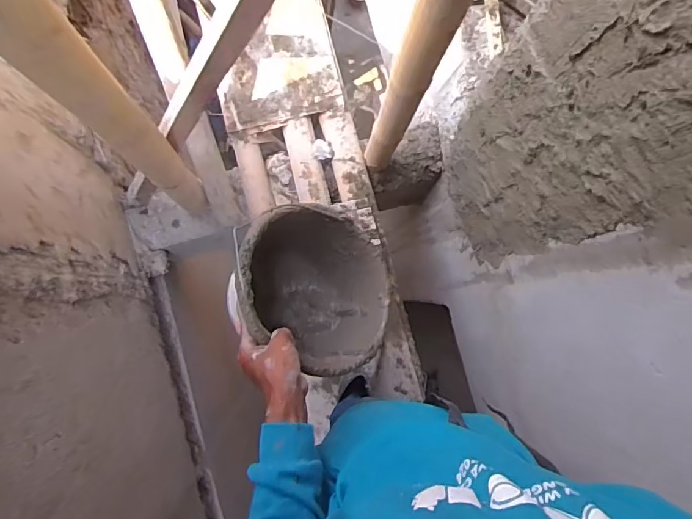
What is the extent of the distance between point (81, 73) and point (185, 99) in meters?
0.34

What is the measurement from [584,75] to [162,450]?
1183 mm

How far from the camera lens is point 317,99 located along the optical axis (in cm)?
141.3

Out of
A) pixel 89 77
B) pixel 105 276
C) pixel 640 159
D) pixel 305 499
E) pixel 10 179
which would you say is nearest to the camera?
pixel 305 499

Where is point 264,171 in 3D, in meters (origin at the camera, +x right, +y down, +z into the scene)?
(-0.250, -0.270, 1.447)

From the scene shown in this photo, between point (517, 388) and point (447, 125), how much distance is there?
79.7 centimetres

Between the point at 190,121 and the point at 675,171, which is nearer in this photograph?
the point at 675,171

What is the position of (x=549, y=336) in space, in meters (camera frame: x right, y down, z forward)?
(0.483, 0.182, 1.123)

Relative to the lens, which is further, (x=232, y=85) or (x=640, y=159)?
(x=232, y=85)

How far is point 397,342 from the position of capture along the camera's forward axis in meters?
1.36

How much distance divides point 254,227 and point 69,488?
0.48 metres

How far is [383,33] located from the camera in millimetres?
1857

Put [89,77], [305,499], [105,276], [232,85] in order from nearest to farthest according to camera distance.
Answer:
1. [305,499]
2. [89,77]
3. [105,276]
4. [232,85]

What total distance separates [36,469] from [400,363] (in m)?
0.92

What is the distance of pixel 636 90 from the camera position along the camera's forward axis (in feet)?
2.24

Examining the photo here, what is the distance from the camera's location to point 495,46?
1.20 meters

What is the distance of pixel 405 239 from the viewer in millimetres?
2071

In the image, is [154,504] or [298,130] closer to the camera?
[154,504]

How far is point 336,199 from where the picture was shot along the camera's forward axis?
4.834 feet

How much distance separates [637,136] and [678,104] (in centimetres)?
7.6

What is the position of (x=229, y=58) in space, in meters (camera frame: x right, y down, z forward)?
(-0.190, -0.330, 0.777)

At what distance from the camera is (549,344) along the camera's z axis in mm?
1132

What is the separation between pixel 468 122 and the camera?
127.0 cm
